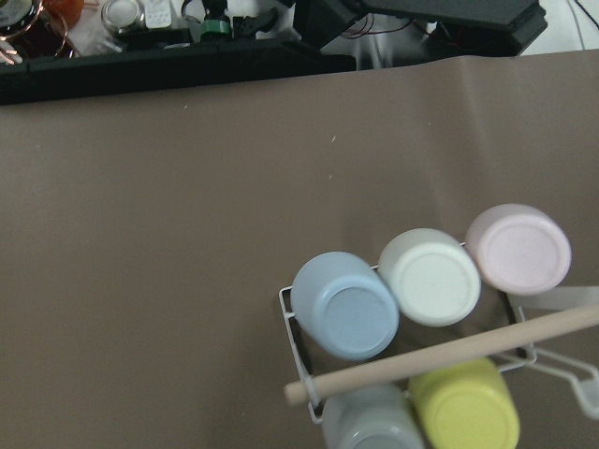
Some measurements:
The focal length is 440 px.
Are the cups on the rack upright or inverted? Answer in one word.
Inverted

Hey, which is nearer the camera, the pale mint-cream cup at 430,277 or the spot at pixel 225,184?
The pale mint-cream cup at 430,277

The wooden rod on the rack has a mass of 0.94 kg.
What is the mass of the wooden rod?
0.94 kg

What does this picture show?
Several pastel-coloured cups sit upside down on a white wire rack with a wooden rod, on a brown surface with assorted items along the far edge.

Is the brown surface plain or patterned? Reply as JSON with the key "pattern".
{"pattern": "plain"}

Give me the direct distance from the spot at pixel 41,390 to the pale mint-cream cup at 430,277. A rough figure will do.
38 centimetres

